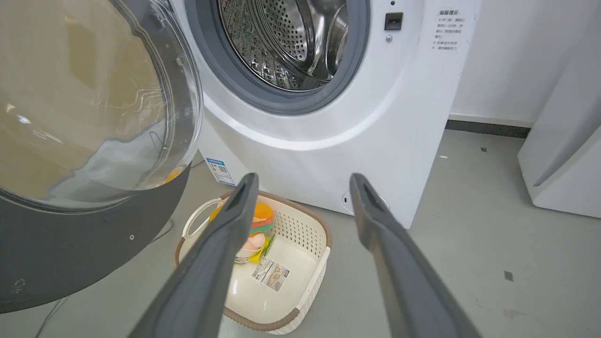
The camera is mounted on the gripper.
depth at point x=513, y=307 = 43.9 cm
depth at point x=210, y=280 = 6.3 cm
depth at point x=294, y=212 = 52.4 cm
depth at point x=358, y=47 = 35.0 cm
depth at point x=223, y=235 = 7.6 cm
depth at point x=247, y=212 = 9.0 cm
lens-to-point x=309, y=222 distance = 50.8 cm
